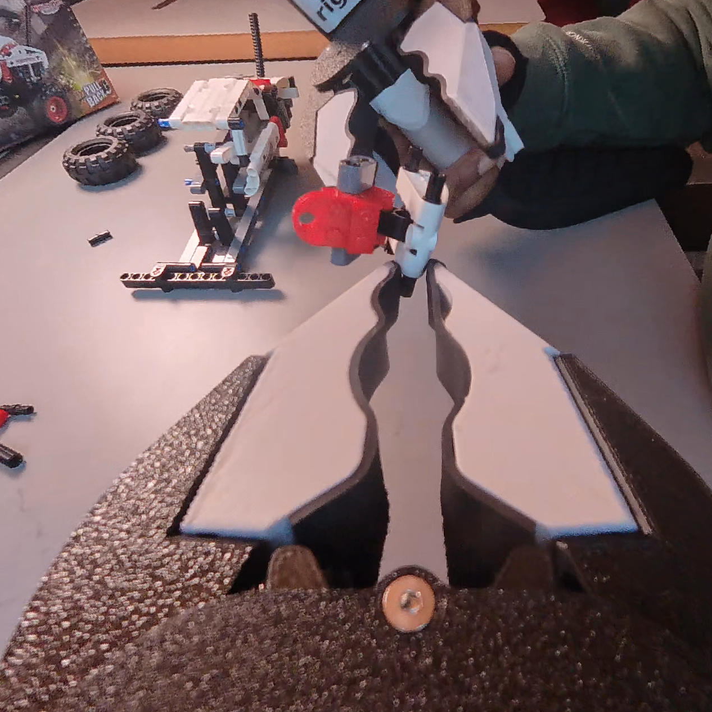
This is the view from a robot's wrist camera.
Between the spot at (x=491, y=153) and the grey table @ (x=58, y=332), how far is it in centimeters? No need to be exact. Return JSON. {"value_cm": 29}
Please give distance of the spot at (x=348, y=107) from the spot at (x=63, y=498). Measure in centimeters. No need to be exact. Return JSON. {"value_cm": 22}
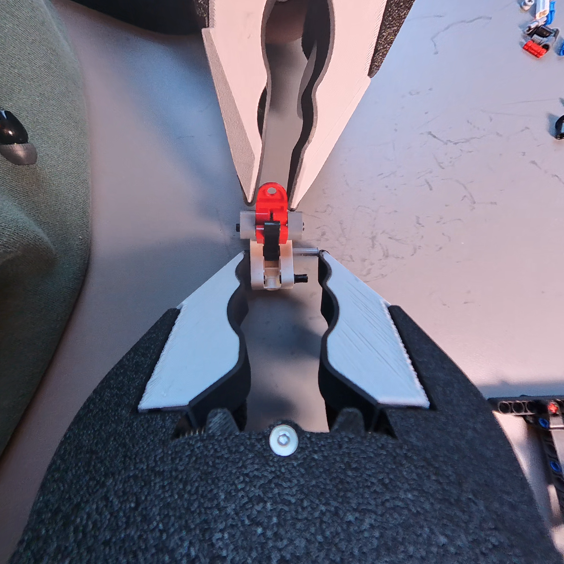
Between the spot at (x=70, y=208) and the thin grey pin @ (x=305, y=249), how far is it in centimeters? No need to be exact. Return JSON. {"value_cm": 13}
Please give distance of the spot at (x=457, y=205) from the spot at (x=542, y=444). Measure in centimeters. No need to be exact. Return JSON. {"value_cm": 15}
